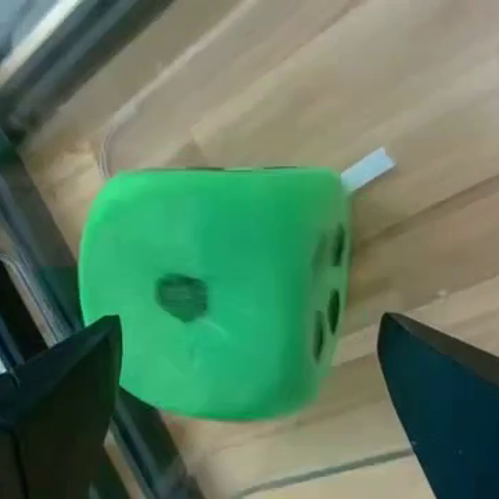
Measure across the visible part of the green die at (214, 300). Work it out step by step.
Real size ≈ 7.7 cm
Edge pixels: (214, 171), (214, 417)
Size in pixels = 417 - 171 = 246 px
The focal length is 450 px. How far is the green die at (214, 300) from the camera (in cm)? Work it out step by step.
Depth = focal length · real size / size in pixels = 450 · 7.7 / 246 = 14.1 cm
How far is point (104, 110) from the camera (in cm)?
23.3
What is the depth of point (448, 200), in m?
0.175
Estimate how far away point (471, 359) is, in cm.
7.9
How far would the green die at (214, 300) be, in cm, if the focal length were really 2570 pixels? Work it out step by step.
Depth = focal length · real size / size in pixels = 2570 · 7.7 / 246 = 80.4 cm
